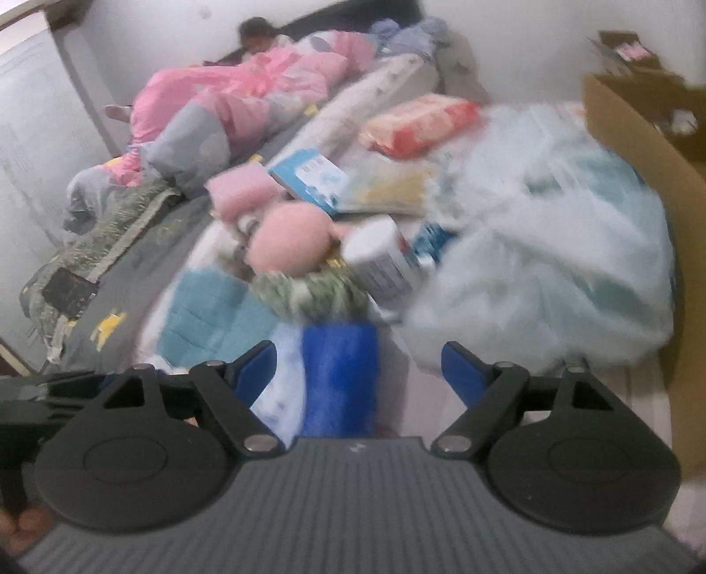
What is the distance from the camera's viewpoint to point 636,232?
12.1 centimetres

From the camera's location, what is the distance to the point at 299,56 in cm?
91.2

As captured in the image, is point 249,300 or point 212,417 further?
point 249,300

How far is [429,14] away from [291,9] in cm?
94.1

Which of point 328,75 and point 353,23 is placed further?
point 353,23

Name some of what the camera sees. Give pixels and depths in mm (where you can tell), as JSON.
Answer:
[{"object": "big pale plastic bag", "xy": [556, 274], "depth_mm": 156}, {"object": "blue-and-white plastic pack", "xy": [337, 375]}, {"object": "blue-and-white packet", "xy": [308, 176], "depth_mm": 409}, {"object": "open cardboard box", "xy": [639, 132]}]

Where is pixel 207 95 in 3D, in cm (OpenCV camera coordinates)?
(-30.9, -37.0, 53.9)

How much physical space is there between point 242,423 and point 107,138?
3.35 metres

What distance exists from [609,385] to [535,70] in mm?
1947

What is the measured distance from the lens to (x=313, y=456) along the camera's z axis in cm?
5.5

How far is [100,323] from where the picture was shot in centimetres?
32.9

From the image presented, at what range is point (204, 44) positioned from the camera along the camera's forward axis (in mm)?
1976

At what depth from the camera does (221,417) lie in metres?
0.06

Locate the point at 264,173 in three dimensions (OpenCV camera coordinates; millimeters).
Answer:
(-107, -117, 342)

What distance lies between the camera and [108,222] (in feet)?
1.85

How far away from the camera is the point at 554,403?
0.07 meters

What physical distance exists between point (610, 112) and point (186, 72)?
4.130 feet

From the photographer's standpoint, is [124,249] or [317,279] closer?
[317,279]
